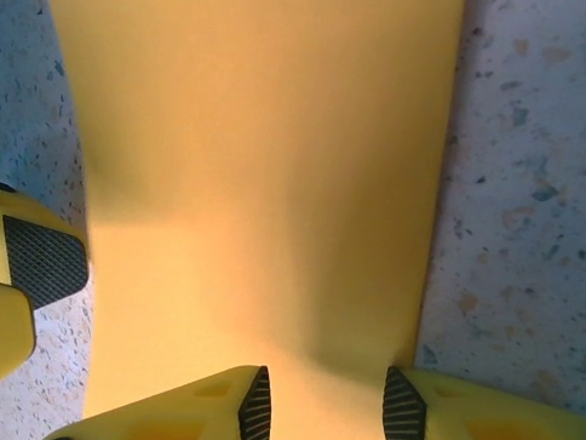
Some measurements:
camera depth of the point at (234,91): 10 centimeters
camera depth of the point at (351,272): 9 centimeters
larger camera distance the point at (211,343) or the point at (503,421): the point at (211,343)
the point at (275,416) distance from viewpoint: 11 centimeters
distance from camera to the point at (257,340): 11 centimeters
